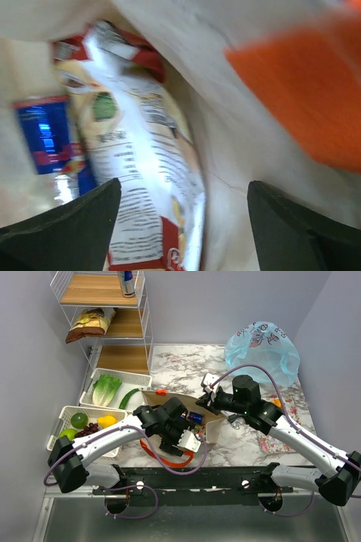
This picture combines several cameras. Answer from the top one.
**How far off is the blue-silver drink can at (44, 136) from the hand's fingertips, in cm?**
About 16.1 cm

